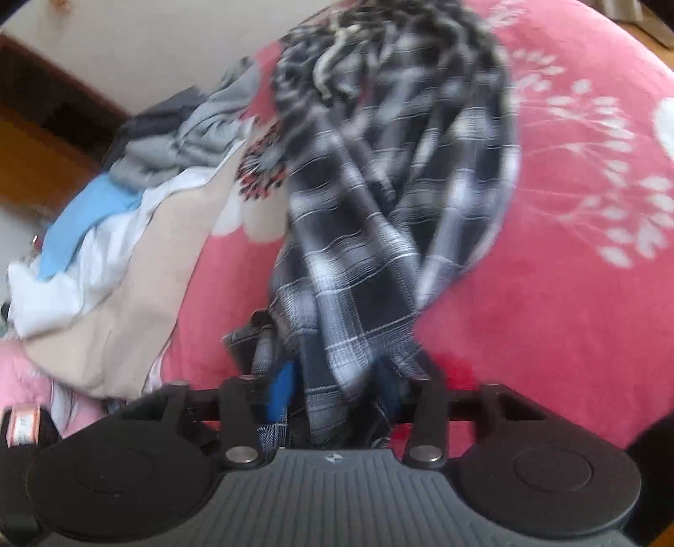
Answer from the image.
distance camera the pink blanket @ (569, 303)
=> 13 cm.
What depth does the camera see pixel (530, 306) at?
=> 14 cm.
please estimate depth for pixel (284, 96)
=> 36 cm.
